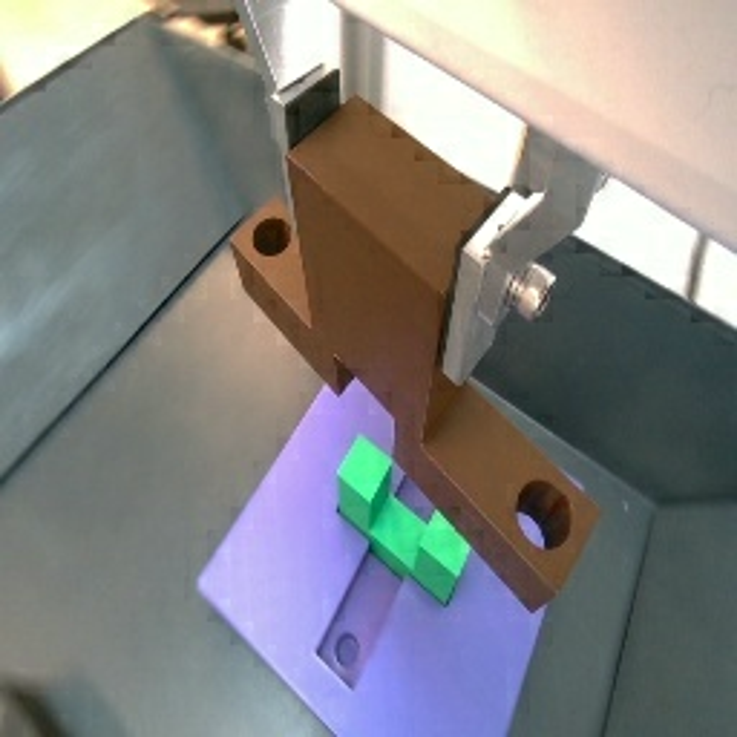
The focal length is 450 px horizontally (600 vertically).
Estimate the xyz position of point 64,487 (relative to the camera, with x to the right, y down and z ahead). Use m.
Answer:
(-0.287, 0.087, 0.432)

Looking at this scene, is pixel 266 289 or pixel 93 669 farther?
pixel 93 669

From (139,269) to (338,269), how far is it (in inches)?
17.39

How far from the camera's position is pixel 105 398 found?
474mm

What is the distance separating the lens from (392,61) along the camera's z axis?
0.498 meters

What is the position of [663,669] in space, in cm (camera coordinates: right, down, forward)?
(23.1, 17.2, 33.9)

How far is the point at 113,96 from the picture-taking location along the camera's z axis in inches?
19.73

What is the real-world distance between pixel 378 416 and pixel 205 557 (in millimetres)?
184

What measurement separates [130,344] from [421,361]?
1.511 ft

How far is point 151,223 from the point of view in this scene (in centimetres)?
52.0

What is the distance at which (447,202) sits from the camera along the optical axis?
0.125 metres

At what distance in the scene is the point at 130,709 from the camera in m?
0.354

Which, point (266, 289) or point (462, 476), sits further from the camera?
point (266, 289)

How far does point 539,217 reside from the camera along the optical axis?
9.7cm

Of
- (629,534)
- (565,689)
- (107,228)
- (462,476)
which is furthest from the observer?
(107,228)

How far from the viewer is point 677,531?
39.3 cm

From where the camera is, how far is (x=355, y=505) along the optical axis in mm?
336

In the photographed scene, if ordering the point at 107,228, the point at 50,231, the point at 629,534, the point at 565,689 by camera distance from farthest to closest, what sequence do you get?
the point at 107,228
the point at 50,231
the point at 629,534
the point at 565,689

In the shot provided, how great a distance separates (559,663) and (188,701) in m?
0.305

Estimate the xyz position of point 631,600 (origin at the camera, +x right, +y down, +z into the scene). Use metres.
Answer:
(0.240, 0.154, 0.392)

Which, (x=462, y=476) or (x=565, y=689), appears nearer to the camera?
(x=462, y=476)

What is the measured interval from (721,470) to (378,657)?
0.308 meters

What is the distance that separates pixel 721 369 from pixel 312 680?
0.352m
